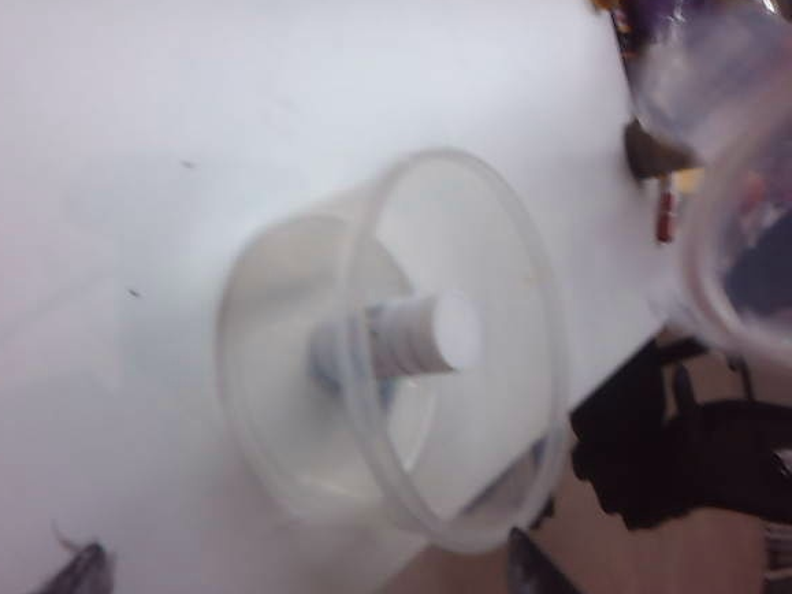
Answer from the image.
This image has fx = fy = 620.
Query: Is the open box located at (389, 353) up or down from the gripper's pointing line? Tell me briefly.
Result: It's down.
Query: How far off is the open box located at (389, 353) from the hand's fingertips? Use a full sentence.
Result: The gap from the gripper tips to the open box located at (389, 353) is around 15.0 centimetres.
